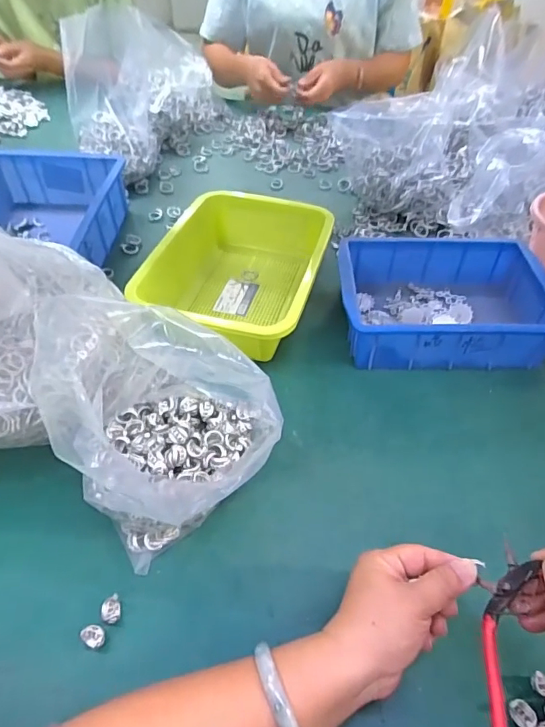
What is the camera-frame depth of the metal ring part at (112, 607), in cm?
37.4
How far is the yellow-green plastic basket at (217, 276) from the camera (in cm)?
61.4
